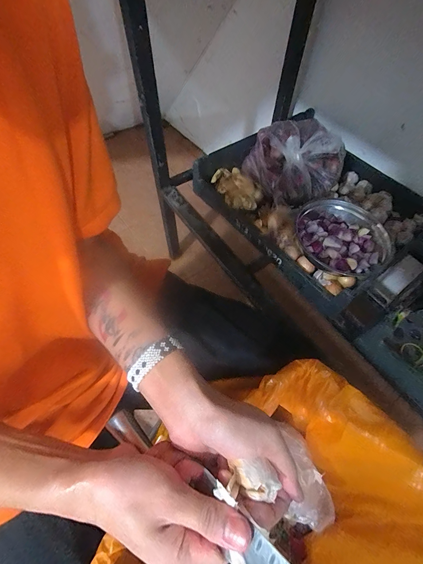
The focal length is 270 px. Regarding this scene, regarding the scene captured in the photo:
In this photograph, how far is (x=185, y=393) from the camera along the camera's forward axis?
22.9 cm

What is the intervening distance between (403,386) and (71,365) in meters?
0.628

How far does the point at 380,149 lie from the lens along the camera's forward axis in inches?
33.83

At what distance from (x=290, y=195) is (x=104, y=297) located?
2.031 ft

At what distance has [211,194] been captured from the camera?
80.1 cm

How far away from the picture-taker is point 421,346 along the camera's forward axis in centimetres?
60.7

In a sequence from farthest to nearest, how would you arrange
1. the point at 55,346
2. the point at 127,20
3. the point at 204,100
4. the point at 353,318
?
the point at 204,100, the point at 353,318, the point at 127,20, the point at 55,346

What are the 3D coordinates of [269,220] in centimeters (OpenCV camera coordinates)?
(15.6, -16.6, 72.9)

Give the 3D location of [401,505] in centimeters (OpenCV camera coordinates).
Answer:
(27.5, 32.5, 40.5)

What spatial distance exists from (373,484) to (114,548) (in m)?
0.382

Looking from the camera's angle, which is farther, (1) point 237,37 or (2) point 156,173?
(1) point 237,37

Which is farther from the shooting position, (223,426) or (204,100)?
(204,100)

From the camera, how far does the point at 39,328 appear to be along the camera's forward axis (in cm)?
29.9

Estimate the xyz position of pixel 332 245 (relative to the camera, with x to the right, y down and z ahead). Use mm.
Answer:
(284, -86, 641)

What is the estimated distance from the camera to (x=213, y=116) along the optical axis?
4.420ft

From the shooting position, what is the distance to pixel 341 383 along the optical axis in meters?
0.413

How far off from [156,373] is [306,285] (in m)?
0.504

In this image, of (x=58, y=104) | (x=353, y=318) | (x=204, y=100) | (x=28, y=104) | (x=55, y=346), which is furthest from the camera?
(x=204, y=100)

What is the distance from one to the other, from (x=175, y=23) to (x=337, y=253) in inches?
50.24

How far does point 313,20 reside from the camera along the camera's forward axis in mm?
731

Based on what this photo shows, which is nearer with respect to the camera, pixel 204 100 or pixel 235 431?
pixel 235 431

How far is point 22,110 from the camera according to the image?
6.66 inches

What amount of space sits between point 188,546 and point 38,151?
0.287 meters
